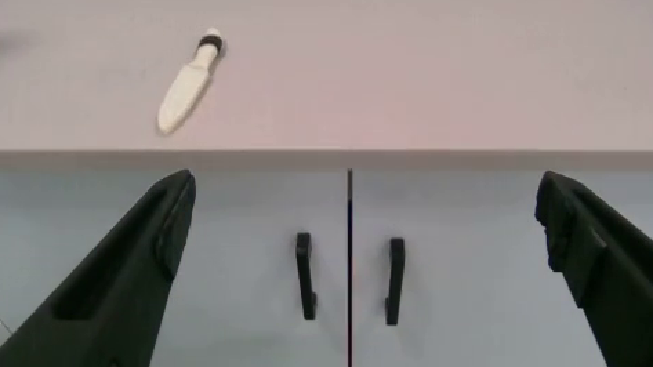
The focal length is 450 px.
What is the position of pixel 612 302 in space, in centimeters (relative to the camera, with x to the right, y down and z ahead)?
(5.9, 2.5, 8.9)

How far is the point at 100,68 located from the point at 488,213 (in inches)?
15.52

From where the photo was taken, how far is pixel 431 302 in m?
0.449

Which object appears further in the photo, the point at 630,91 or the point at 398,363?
the point at 398,363

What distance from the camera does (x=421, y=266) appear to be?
0.413 metres

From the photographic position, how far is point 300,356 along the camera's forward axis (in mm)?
523

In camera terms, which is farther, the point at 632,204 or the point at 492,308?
the point at 492,308

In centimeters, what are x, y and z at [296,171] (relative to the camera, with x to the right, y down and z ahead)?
(-2.3, -0.9, 33.6)

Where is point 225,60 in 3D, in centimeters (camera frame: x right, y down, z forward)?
(-10.2, -12.5, 45.9)

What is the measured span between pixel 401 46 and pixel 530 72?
5.32 inches

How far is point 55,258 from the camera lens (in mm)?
425

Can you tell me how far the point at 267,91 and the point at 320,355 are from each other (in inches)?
12.19

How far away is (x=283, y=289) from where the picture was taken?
0.440m

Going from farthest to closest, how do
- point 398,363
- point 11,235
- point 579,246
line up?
point 398,363, point 11,235, point 579,246

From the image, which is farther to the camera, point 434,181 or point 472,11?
point 472,11

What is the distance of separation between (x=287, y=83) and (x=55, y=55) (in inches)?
10.34

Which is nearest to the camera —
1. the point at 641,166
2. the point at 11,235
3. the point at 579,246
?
the point at 579,246

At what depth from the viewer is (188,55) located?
0.471m

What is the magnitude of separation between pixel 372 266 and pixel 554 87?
9.13 inches

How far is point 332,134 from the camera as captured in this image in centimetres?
34.5

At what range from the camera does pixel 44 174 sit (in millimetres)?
357

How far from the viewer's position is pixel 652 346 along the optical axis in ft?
0.250

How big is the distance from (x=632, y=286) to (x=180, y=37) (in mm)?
516
